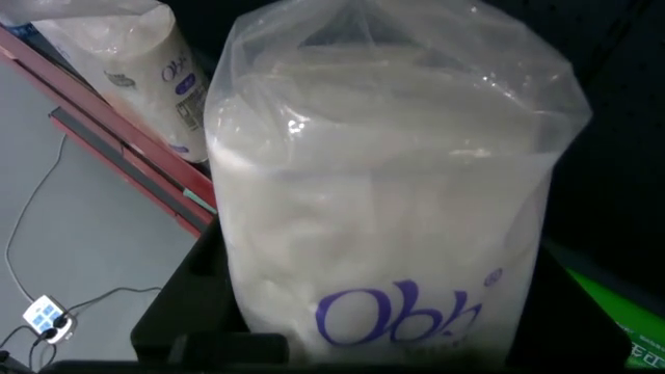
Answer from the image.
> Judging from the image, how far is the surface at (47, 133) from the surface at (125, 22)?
162 centimetres
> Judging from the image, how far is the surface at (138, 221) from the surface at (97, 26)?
131 centimetres
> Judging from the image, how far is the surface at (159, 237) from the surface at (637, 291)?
145 centimetres
